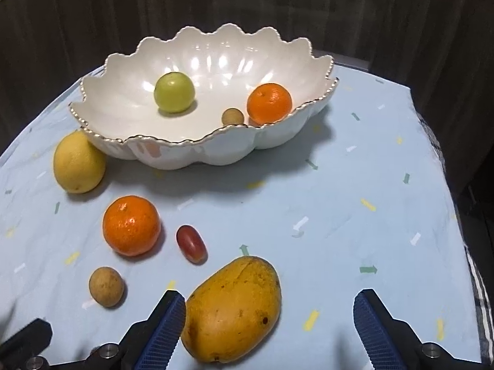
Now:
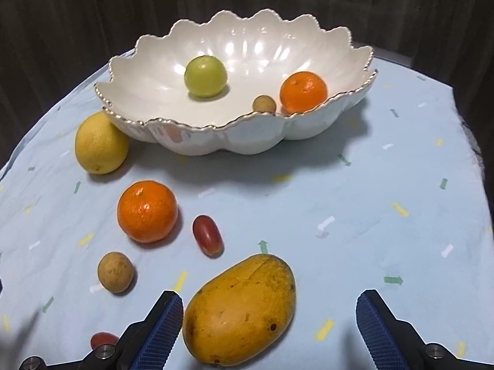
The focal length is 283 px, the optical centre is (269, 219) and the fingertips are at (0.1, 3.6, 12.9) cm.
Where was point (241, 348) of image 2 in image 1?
[238, 343]
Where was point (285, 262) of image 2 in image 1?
[267, 261]
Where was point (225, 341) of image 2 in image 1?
[224, 337]
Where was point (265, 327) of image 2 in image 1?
[258, 321]
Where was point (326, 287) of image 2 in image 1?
[308, 281]
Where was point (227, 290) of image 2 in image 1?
[219, 290]
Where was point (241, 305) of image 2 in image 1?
[234, 303]
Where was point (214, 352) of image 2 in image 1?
[214, 350]
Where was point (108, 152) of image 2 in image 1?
[87, 171]
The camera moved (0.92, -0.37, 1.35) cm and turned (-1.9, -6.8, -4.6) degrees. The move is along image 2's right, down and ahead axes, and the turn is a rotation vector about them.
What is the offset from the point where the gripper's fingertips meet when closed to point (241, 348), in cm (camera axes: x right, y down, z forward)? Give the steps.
Same point in image 1: (238, 343)
Lens distortion: large, but it has little effect on this depth
With the camera's turn undone = (238, 343) rotated by (1.9, 6.8, 4.6) degrees = (263, 330)
Shift in x = 263 - 241 = 22 px
Pixels from centre = 263 - 269 = -6 px
Depth = (focal length × move right - pixels from centre × move ahead) / shift = (283 × 0.92 - (-6) × 1.35) / 22 = (260.36 - (-8.1)) / 22 = 268.46 / 22 = 12.2 cm
Right of the camera ≈ -1.3 cm
Down from the camera ≈ 6.0 cm
From the fingertips = (right, down, depth) - fingertips = (-1.3, 6.0, 12.2) - (0.1, 3.6, 12.9) = (-1.4, 2.4, -0.7) cm
Is that point where the fingertips would close? no
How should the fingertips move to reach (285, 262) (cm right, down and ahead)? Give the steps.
Same point in image 1: (267, 261)
Lens distortion: small
With the camera's turn undone = (267, 261) rotated by (1.9, 6.8, 4.6) degrees = (298, 253)
Shift in x = 298 - 285 = 13 px
Pixels from centre = 298 - 269 = 29 px
Depth = (focal length × move right - pixels from centre × move ahead) / shift = (283 × 0.92 - 29 × 1.35) / 13 = (260.36 - 39.15) / 13 = 221.21 / 13 = 17.0 cm
Right of the camera = (x - centre x) × depth / focal length = (285 - 269) × 17.0 / 283 = 1.0 cm
Down from the camera = (y - centre y) × depth / focal length = (262 - 219) × 17.0 / 283 = 2.6 cm
From the fingertips = (right, down, depth) - fingertips = (1.0, 2.6, 17.0) - (0.1, 3.6, 12.9) = (0.9, -1.0, 4.1) cm
Is that point where the fingertips would close? no
